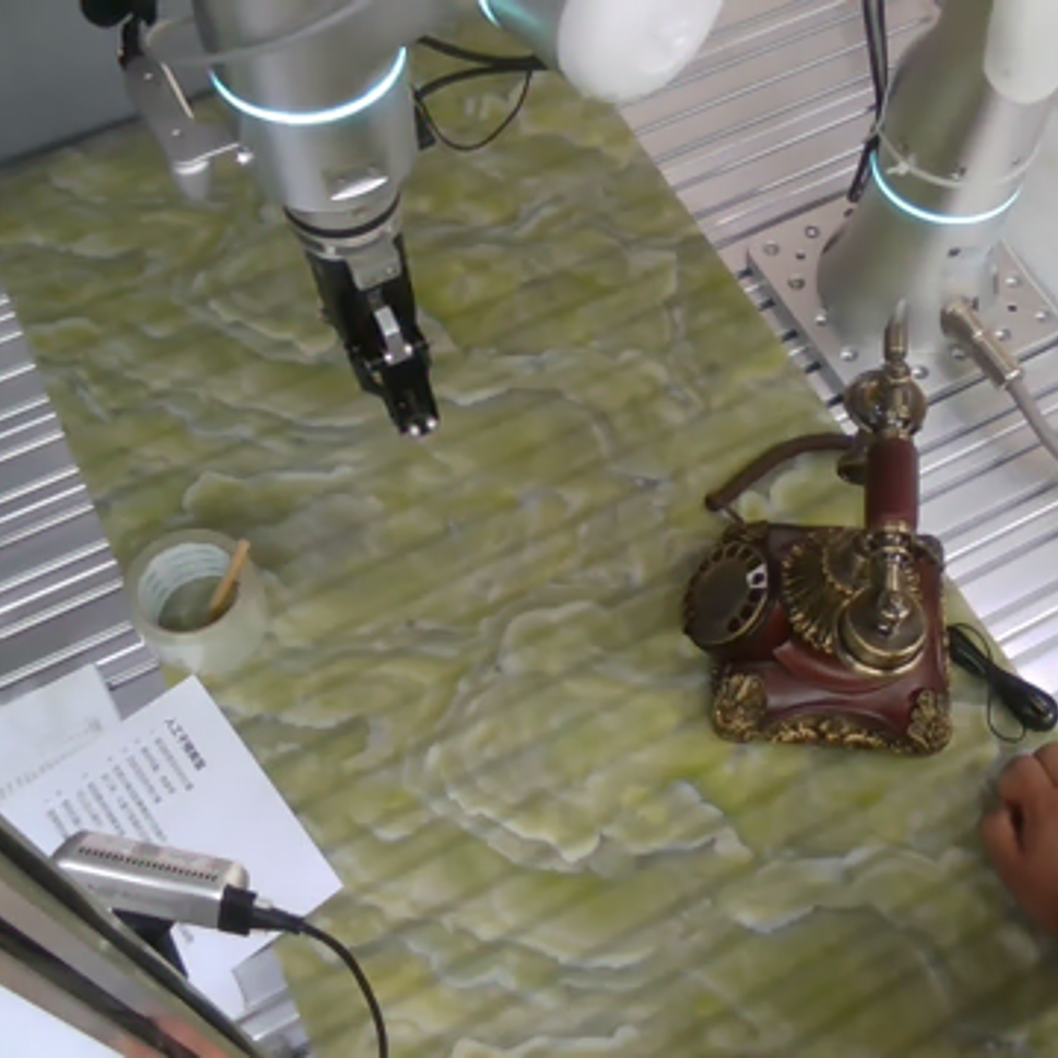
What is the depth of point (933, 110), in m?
1.00
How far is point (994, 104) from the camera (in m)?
0.98
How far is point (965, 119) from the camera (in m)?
0.99
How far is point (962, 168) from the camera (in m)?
1.04
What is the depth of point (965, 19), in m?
0.93
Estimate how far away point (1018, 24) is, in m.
0.90
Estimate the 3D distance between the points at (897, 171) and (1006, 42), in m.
0.17
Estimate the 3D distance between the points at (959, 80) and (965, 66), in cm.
1.4
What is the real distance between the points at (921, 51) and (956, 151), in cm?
7.8
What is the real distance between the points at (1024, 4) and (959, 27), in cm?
6.4
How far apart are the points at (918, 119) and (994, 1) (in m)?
0.14
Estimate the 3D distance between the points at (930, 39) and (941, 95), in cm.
4.0
